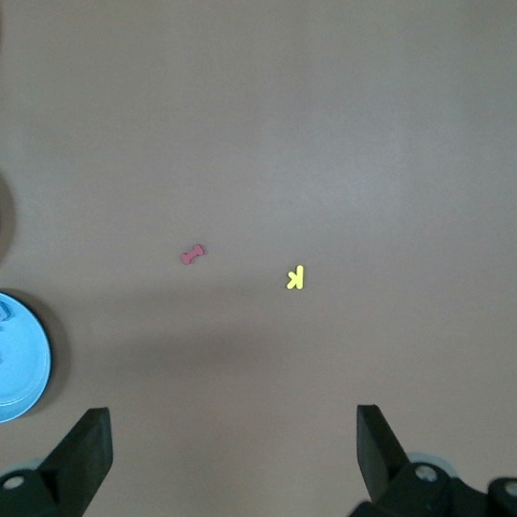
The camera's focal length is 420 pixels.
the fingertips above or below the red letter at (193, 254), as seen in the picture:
Below.
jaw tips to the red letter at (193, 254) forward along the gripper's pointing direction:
43.4cm.
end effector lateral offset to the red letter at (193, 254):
Left by 8.4cm.
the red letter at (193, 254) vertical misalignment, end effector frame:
Up by 1.8cm.
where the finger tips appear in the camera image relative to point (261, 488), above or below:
Above.
